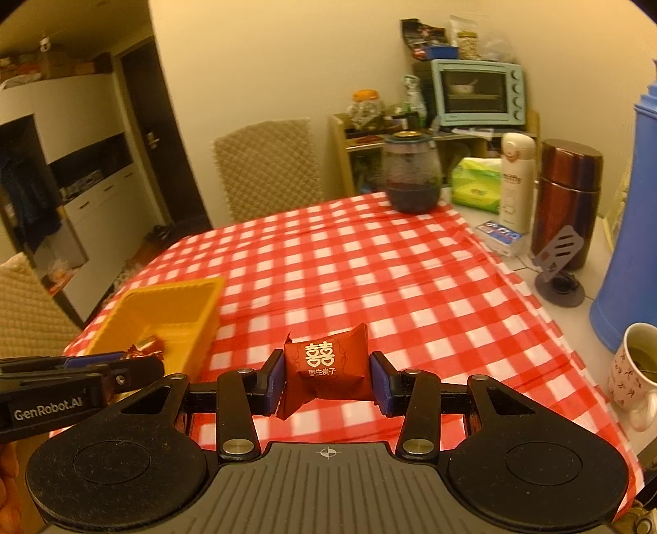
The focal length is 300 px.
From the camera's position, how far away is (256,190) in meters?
1.271

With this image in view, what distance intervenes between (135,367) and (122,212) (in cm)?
297.8

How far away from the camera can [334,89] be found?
1.244m

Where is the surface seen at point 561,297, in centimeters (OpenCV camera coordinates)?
(34.4, 2.0, 35.4)

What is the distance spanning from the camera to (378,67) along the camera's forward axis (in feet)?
3.894

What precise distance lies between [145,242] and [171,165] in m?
0.891

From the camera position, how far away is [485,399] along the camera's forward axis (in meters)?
0.072

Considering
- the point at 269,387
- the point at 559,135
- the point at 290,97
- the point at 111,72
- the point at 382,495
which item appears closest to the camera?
the point at 382,495

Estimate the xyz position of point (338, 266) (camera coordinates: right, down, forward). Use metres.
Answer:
(0.018, -0.029, 0.521)

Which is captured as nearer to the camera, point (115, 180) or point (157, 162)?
point (115, 180)

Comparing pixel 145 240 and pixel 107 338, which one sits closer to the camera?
pixel 107 338

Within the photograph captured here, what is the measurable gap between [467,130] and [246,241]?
101.1 centimetres

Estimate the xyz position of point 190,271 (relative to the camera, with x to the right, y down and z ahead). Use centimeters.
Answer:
(-29.1, -2.6, 60.8)

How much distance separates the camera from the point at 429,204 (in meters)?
0.611

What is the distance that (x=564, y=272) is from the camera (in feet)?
1.192

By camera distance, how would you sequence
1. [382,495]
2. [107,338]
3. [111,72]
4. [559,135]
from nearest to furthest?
[382,495] → [107,338] → [559,135] → [111,72]

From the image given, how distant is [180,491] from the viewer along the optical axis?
0.040 m

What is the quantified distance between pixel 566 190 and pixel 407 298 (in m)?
0.303

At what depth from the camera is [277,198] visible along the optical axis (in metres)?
1.297

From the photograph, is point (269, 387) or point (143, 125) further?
point (143, 125)

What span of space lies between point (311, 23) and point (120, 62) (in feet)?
8.526

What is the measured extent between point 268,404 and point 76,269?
8.324ft

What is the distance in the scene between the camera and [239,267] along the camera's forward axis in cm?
58.0
